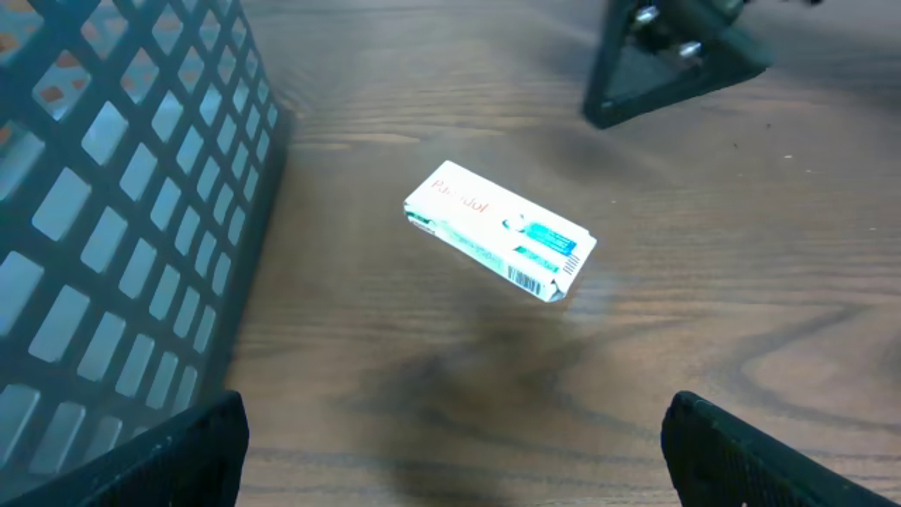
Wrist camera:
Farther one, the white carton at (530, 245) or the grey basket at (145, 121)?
Farther: the white carton
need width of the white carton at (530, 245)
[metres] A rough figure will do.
Just about 0.05 metres.
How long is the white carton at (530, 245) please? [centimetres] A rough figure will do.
Around 13 centimetres long.
